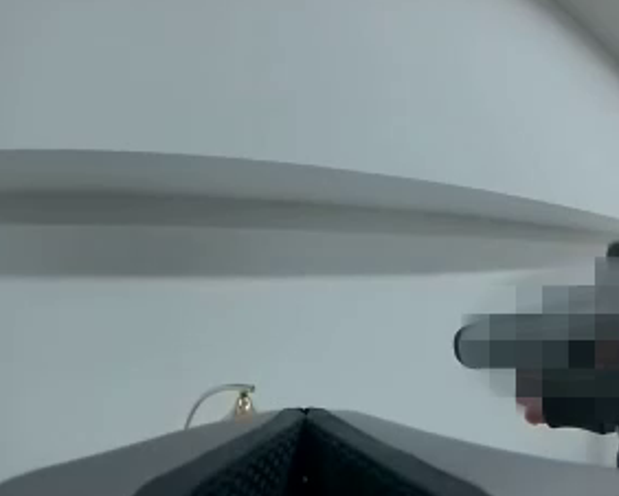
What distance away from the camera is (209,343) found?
1.755 feet

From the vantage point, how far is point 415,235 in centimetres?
76.0

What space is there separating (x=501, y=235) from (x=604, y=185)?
577 mm

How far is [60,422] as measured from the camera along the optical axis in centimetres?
41.1

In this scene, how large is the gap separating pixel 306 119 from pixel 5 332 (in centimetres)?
60.6

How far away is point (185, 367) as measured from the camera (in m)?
0.51

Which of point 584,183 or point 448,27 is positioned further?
point 584,183

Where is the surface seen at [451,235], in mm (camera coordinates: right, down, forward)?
(360, -31, 806)

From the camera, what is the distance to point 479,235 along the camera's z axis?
2.795 feet

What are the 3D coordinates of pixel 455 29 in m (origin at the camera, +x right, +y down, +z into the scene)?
(0.428, -0.639, 0.825)

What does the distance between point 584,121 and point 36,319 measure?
1792 mm

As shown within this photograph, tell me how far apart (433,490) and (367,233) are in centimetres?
66.3

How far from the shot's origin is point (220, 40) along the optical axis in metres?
0.50

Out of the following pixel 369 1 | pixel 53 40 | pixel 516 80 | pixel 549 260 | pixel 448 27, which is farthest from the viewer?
pixel 549 260

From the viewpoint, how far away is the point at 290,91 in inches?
20.78

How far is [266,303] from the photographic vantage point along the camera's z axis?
0.59 meters

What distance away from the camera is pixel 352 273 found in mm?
672

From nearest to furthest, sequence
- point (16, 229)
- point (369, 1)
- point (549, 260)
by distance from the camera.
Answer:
point (16, 229) → point (369, 1) → point (549, 260)

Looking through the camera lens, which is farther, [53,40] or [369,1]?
[369,1]

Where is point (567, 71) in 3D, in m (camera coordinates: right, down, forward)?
(1.161, -0.797, 1.174)

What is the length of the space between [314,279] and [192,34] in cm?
49.7

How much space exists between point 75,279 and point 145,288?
4.71 inches

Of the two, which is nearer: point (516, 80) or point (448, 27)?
point (448, 27)
